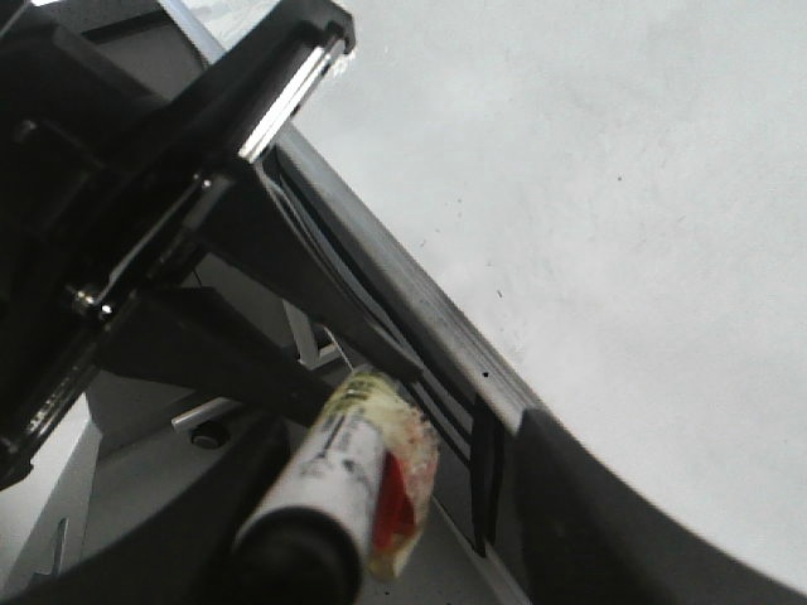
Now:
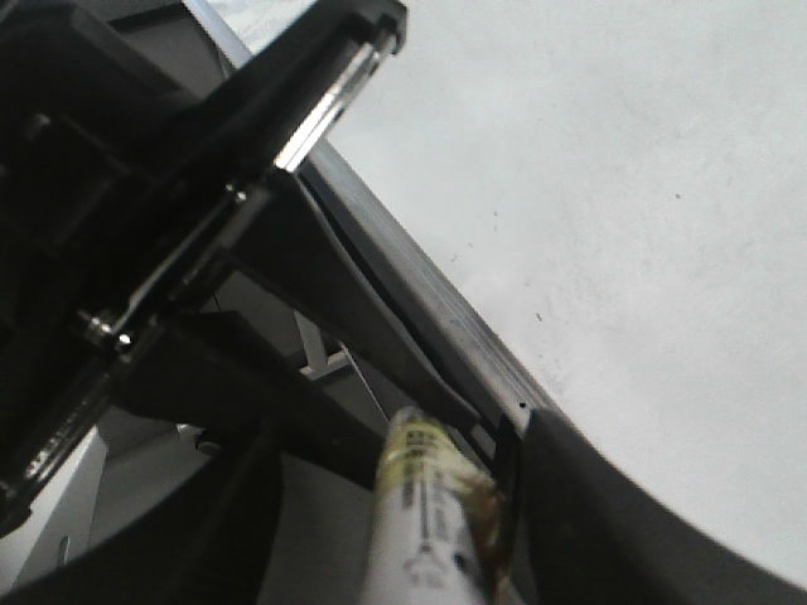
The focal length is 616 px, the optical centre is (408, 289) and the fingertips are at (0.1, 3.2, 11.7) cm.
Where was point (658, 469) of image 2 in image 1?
[605, 425]
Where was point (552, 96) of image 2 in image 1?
[509, 91]
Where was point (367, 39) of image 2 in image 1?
[318, 44]
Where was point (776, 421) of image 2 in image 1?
[706, 376]
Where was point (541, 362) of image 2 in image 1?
[502, 335]
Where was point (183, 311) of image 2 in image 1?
[160, 287]
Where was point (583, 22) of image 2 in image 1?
[534, 21]
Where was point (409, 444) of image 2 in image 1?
[347, 389]
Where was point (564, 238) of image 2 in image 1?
[520, 221]
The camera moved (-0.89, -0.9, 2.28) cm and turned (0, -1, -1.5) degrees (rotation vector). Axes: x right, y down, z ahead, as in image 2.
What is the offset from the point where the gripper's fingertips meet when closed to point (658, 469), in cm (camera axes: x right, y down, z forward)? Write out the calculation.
Match in image 1: (605, 425)
Lens distortion: small
Without the rotation = (605, 425) rotated by (0, 1, 1.5) degrees = (613, 431)
Disparity in x = 613 − 658 = -45 px
Pixels from centre = 613 − 408 = 205 px
Depth = (focal length × move right − pixels from centre × move ahead) ÷ disparity = (616 × (-0.89) − 205 × 2.28) ÷ (-45) = (-548.24 − 467.4) ÷ (-45) = -1015.64 ÷ (-45) = 22.6 cm
Right of the camera = (x − centre x) × depth ÷ focal length = (658 − 408) × 22.6 ÷ 616 = 9.2 cm
Down from the camera = (y − centre y) × depth ÷ focal length = (469 − 289) × 22.6 ÷ 616 = 6.6 cm
Offset = (right, down, depth) − fingertips = (9.2, 6.6, 22.6) − (0.1, 3.2, 11.7) = (9.1, 3.4, 10.9) cm
Is that point where the fingertips would close? no
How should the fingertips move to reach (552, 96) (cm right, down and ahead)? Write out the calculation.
Match in image 1: (509, 91)
Lens distortion: small
Without the rotation = (509, 91) rotated by (0, 1, 1.5) degrees = (525, 93)
Disparity in x = 525 − 552 = -27 px
Pixels from centre = 525 − 408 = 117 px
Depth = (focal length × move right − pixels from centre × move ahead) ÷ disparity = (616 × (-0.89) − 117 × 2.28) ÷ (-27) = (-548.24 − 266.76) ÷ (-27) = -815 ÷ (-27) = 30.2 cm
Right of the camera = (x − centre x) × depth ÷ focal length = (552 − 408) × 30.2 ÷ 616 = 7.1 cm
Down from the camera = (y − centre y) × depth ÷ focal length = (96 − 289) × 30.2 ÷ 616 = -9.5 cm
Offset = (right, down, depth) − fingertips = (7.1, -9.5, 30.2) − (0.1, 3.2, 11.7) = (7.0, -12.7, 18.5) cm
Is that point where the fingertips would close? no
